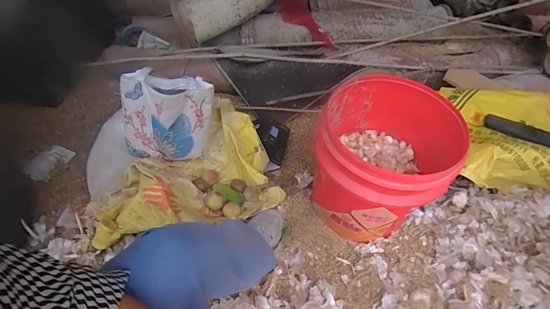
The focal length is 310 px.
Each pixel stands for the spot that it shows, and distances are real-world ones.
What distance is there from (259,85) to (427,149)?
66.2 cm

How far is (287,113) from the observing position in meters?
1.17

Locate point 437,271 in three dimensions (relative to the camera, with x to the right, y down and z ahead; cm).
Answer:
(41.3, 29.6, 79.2)

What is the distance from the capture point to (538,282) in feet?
2.50

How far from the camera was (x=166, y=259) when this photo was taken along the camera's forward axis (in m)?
0.39

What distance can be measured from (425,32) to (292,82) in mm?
722

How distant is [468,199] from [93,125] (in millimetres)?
1283

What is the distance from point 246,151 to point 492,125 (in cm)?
68.4

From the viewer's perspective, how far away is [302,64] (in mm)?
1144

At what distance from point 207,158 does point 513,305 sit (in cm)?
87.6

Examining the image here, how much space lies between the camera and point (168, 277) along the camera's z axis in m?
0.39

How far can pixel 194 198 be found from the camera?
0.83 m

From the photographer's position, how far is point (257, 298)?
27.84 inches

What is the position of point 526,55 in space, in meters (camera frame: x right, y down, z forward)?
(1.238, -0.487, 1.536)

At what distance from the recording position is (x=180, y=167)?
0.92m

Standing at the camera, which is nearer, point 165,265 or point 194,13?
point 165,265

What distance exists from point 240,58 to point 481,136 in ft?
2.63

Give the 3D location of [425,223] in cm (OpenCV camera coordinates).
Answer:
(41.4, 18.8, 85.7)

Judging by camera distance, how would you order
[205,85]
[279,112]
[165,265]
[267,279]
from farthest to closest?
[279,112] → [205,85] → [267,279] → [165,265]

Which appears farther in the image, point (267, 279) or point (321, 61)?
point (321, 61)

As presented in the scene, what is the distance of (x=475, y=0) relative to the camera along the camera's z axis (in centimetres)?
150.2

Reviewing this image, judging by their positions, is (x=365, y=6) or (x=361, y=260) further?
(x=365, y=6)

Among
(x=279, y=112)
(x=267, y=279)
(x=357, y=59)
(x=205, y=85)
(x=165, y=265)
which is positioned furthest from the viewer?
(x=357, y=59)
